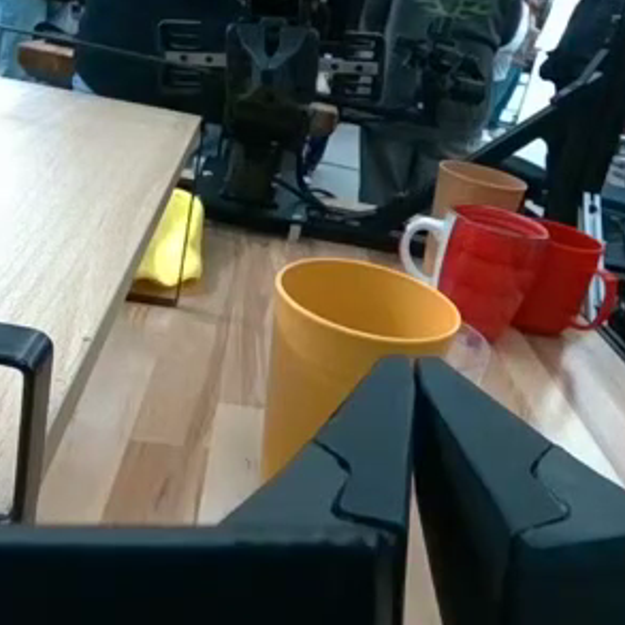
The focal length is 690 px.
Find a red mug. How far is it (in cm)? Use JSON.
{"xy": [551, 310], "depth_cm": 63.7}
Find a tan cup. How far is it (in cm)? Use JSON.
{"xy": [470, 186], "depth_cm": 63.0}
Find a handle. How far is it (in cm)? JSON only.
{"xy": [606, 276], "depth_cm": 62.4}
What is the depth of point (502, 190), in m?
0.632
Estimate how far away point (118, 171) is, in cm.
32.2
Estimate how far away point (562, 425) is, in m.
0.497
